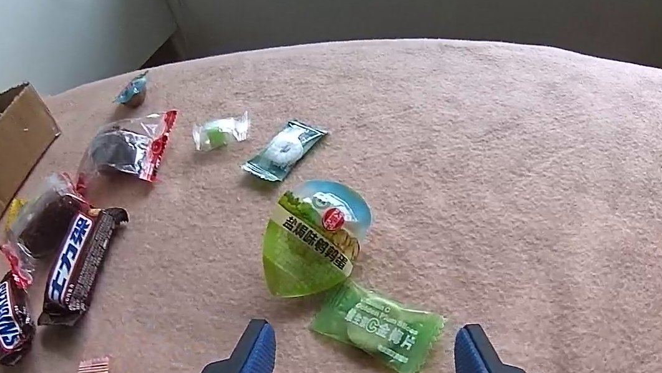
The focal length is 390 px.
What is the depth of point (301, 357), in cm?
13.9
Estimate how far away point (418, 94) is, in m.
0.22
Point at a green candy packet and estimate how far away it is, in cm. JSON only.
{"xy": [398, 334], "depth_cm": 13.5}
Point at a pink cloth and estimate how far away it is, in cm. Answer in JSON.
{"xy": [603, 213], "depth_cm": 15.4}
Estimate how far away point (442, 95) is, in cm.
21.4
